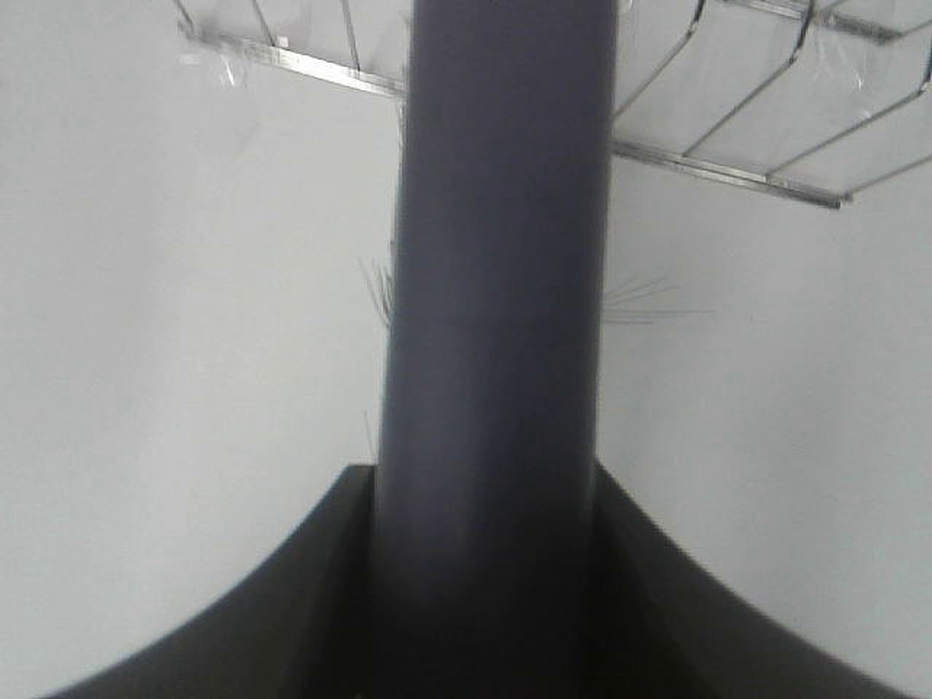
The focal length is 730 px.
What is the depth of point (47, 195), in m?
0.314
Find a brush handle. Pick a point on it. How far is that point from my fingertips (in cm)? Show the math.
Where the fingertips would meet: at (467, 513), depth ~ 12.0 cm
Brush handle: at (495, 291), depth ~ 9.2 cm
Ahead = object depth - fingertip depth = 9.2 - 12.0 = -2.8 cm
Right of the fingertips ~ 0.4 cm
Down from the fingertips ~ -3.5 cm
Straight-line distance = sqrt(ahead**2 + right**2 + down**2) = sqrt((-2.8)**2 + 0.4**2 + (-3.5)**2) = 4.5 cm
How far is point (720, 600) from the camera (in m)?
0.078
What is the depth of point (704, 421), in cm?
33.1
